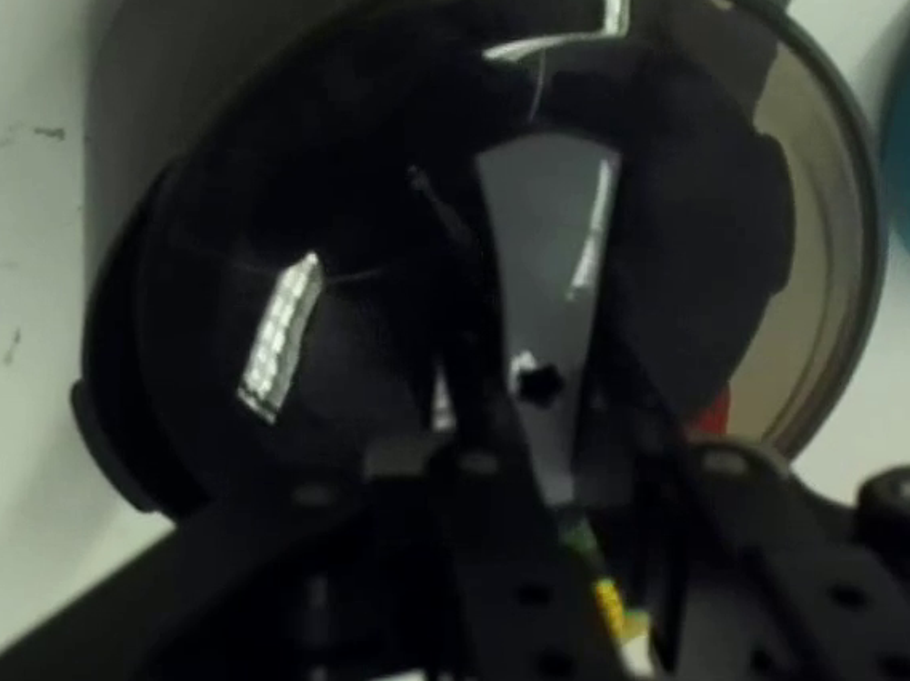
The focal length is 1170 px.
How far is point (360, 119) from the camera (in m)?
0.159
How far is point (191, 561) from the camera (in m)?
0.109
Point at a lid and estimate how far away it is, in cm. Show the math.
Position in the image: (526, 197)
Edge pixels: (135, 307), (869, 158)
Size in pixels = sqrt((869 - 135)^2 + (307 - 158)^2) = 749 px
Physical size ≈ 10.9 cm
Distance from the camera = focal length * physical size / size in pixels = 1170 * 10.9 / 749 = 17.0 cm
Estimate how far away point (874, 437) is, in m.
0.335
